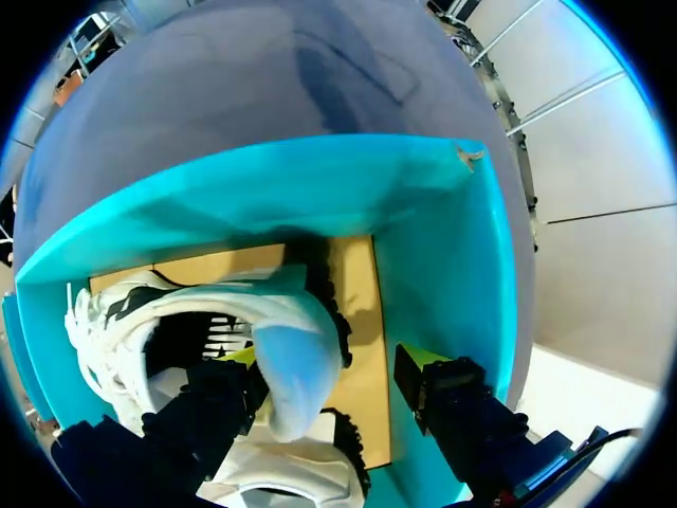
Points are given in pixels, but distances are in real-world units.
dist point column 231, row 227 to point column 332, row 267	10.0 cm.
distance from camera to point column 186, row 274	17.0 cm.
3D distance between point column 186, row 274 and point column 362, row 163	18.8 cm.
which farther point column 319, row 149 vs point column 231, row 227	Point column 231, row 227.
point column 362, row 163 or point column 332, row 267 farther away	Point column 332, row 267.
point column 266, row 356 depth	6.4 cm.
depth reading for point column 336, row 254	18.3 cm.
